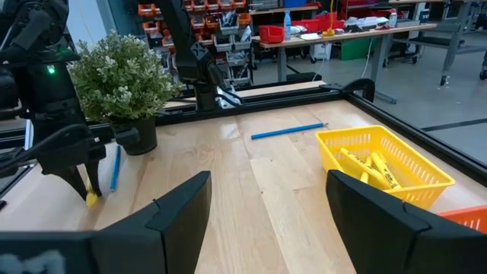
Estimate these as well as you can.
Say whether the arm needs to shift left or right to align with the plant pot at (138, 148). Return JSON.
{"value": "left"}
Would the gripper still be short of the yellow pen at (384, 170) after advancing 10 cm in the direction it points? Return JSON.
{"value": true}
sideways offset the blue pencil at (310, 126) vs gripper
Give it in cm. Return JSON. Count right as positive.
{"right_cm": 13.0}
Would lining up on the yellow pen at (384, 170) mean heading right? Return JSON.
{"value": true}
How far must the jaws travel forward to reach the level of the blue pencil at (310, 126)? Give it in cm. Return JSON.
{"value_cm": 41.2}
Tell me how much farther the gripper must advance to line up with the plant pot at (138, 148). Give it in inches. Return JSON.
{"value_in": 13.7}
